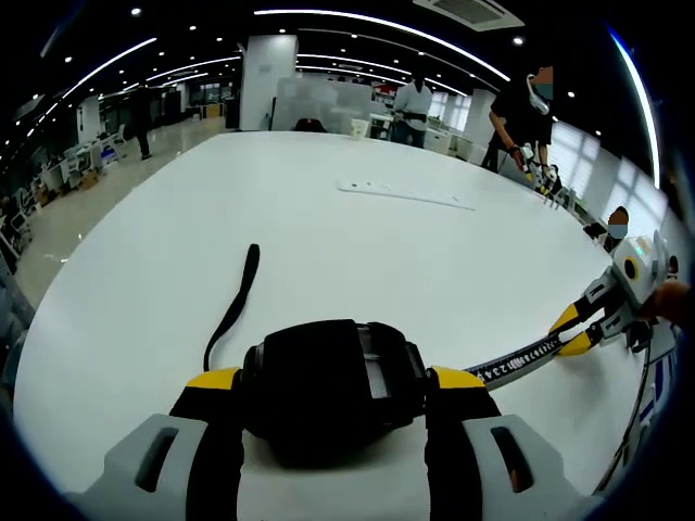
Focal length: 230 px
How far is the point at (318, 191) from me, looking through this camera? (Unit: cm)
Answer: About 38.5 cm.
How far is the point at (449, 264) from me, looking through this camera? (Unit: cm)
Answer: About 27.8 cm.
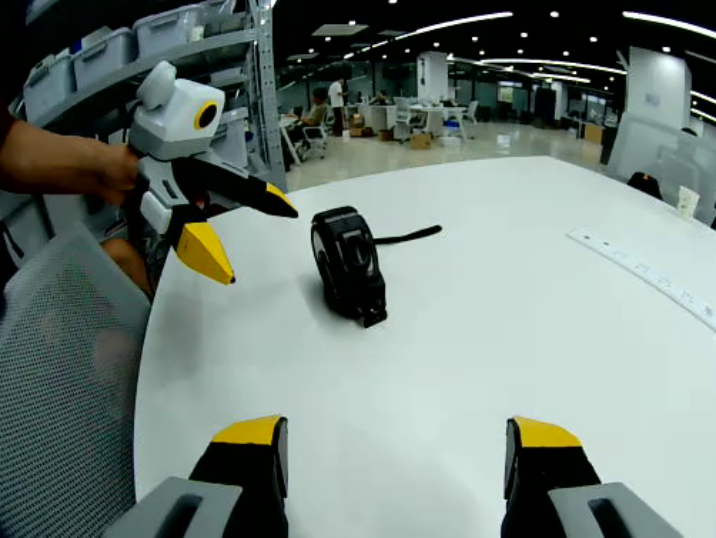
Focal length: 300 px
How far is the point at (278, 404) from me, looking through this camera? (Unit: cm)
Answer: About 20.5 cm.
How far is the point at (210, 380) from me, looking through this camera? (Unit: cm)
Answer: About 22.8 cm.
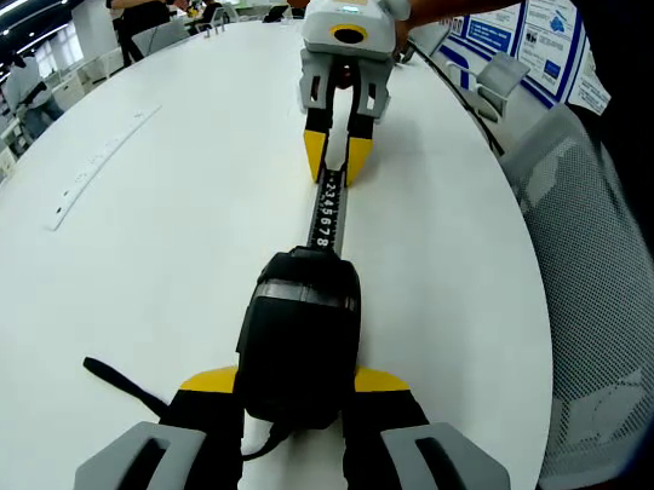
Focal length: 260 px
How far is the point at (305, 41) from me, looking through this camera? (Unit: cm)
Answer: About 17.0 cm.
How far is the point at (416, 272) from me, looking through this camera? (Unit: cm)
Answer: About 20.8 cm.
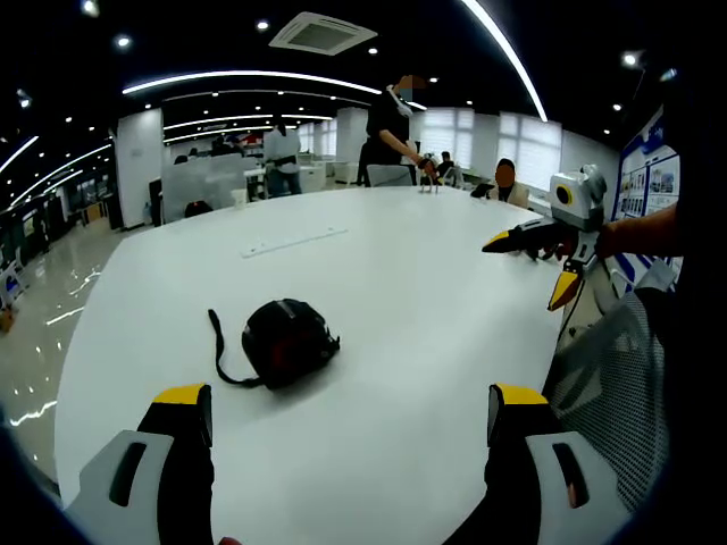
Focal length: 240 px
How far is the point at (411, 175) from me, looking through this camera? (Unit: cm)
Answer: About 170.0 cm.
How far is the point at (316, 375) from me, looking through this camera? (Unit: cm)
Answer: About 25.9 cm.
